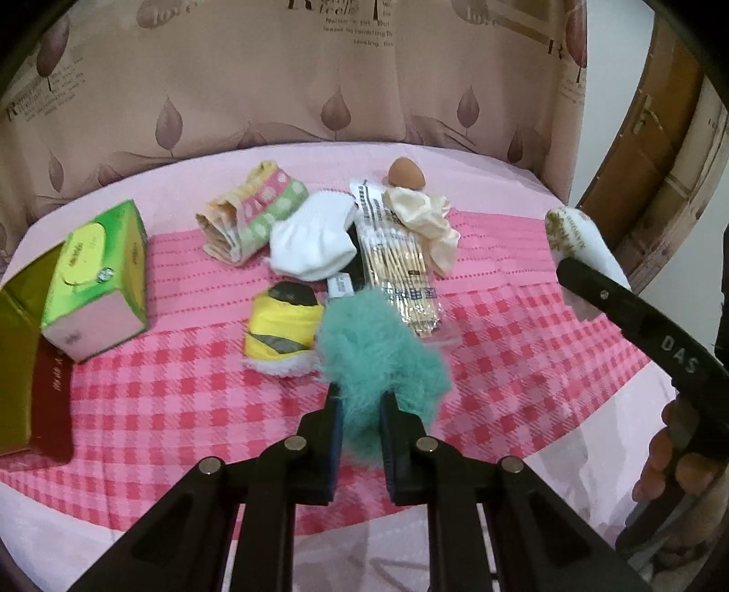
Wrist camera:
The distance between the lens and the fluffy teal puff @ (383, 360) is 12cm.
Between the folded dotted towel @ (251, 214) and the mitt @ (579, 246), the distance is 25cm.
The distance from the camera to the point at (160, 257) is 23cm.
In camera coordinates, the folded dotted towel @ (251, 214) has a depth of 23cm.
In camera coordinates, the cream scrunchie @ (424, 219) has a depth of 23cm.
